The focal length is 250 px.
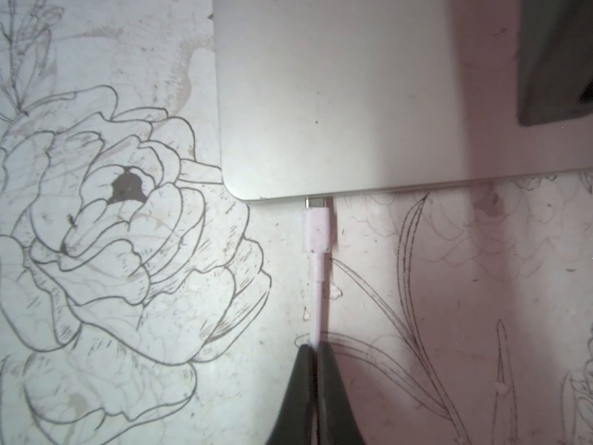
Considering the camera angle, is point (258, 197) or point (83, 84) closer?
point (258, 197)

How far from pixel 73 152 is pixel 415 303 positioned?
0.155 meters

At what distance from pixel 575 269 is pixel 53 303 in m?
0.215

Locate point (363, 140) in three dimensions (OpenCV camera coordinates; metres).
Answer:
(0.026, -0.030, 0.095)

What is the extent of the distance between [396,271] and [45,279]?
14.3cm

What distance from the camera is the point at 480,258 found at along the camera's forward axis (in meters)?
0.100

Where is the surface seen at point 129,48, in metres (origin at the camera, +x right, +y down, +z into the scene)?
(-0.074, -0.072, 0.116)

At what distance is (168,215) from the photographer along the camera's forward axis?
0.108 meters

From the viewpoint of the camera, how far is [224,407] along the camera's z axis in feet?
0.329

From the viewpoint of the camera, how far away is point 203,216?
0.352 feet

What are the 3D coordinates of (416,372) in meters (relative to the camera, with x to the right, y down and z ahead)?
(0.048, 0.056, 0.097)

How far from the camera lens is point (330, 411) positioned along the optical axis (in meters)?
0.065

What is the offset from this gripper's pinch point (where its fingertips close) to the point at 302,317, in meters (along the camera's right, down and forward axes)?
(-0.005, -0.013, 0.006)

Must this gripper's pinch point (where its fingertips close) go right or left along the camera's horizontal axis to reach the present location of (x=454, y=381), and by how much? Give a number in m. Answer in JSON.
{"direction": "right", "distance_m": 0.056}

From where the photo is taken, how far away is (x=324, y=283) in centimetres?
10.2

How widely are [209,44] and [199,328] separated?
114 mm

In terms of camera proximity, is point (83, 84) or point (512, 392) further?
point (83, 84)

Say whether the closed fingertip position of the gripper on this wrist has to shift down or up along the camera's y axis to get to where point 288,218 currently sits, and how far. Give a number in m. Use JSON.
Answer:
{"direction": "up", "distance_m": 0.051}

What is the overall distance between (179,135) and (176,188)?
0.071 feet

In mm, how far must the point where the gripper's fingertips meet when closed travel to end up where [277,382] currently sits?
18

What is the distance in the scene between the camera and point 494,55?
0.095 m

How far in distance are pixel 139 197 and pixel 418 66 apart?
125 mm

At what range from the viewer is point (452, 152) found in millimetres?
93

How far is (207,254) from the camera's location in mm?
106
